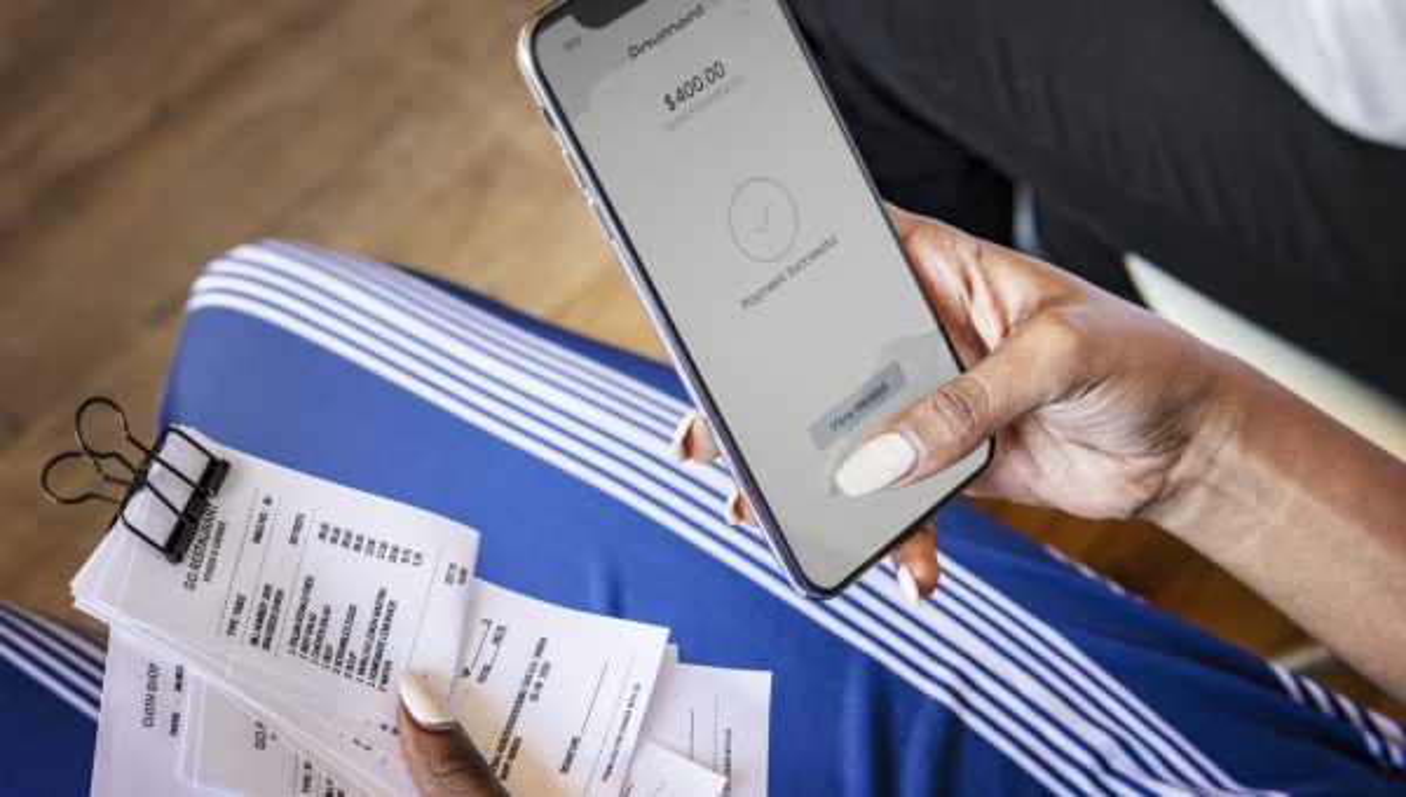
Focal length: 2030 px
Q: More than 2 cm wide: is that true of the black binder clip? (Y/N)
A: Y
